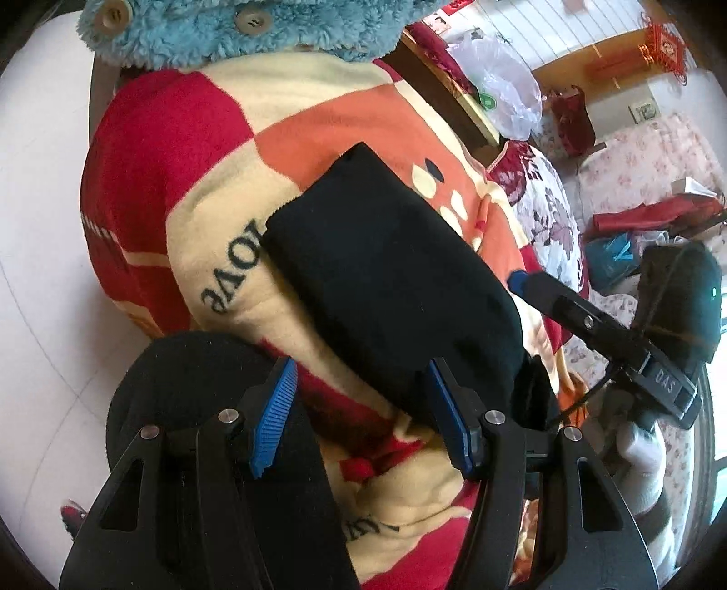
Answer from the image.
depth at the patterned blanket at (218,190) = 12 centimetres
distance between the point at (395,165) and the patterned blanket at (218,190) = 16 centimetres
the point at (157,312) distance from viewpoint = 19 centimetres
